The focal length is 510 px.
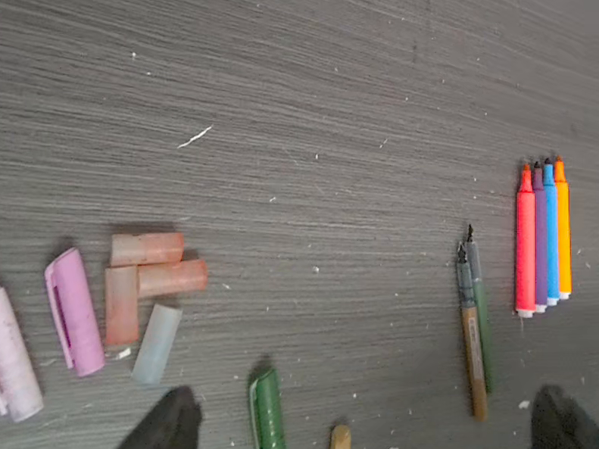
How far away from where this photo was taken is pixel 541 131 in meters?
0.463

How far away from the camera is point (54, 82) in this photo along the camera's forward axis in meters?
0.286

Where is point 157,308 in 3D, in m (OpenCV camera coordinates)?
(-0.074, 0.039, 0.298)

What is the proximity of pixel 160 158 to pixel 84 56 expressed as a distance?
6.8cm

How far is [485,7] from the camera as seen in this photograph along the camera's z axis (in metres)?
0.435

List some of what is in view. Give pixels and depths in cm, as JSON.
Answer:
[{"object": "green cap", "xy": [266, 418], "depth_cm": 32.6}]

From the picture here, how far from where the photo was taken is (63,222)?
28.9 cm

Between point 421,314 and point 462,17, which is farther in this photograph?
point 462,17

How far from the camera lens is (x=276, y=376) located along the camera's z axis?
0.330 m

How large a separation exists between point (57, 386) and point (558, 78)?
1.571ft

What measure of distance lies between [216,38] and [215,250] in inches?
4.97

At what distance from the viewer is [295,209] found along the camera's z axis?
34.8cm

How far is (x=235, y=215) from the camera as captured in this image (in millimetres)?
329

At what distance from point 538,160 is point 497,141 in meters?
0.057

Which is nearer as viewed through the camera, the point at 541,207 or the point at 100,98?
the point at 100,98

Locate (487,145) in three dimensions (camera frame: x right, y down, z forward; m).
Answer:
(0.168, -0.066, 0.429)

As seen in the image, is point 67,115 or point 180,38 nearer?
point 67,115

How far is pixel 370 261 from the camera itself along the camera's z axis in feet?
1.225
